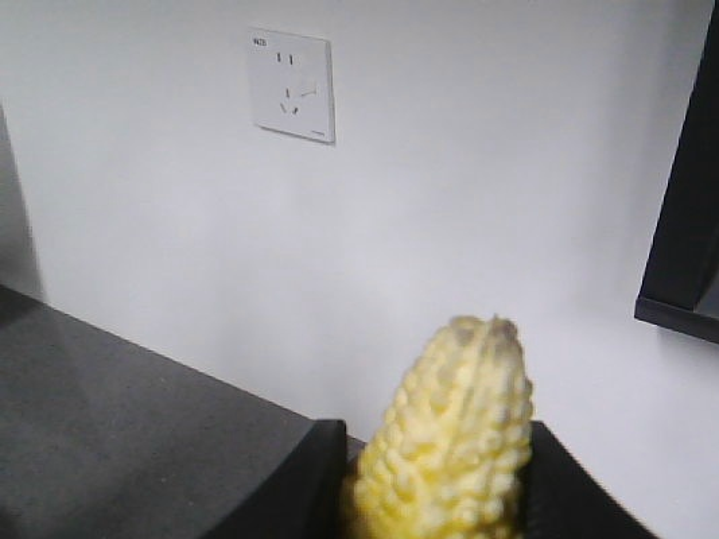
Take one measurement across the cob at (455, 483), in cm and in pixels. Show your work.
Real size ~ 2.5 cm
Edges: (347, 478), (520, 487)
Size in the image = sqrt((520 - 347)**2 + (487 - 478)**2) = 173 px
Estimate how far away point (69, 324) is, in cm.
95.8
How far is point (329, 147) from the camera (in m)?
0.615
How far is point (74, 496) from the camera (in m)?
0.705
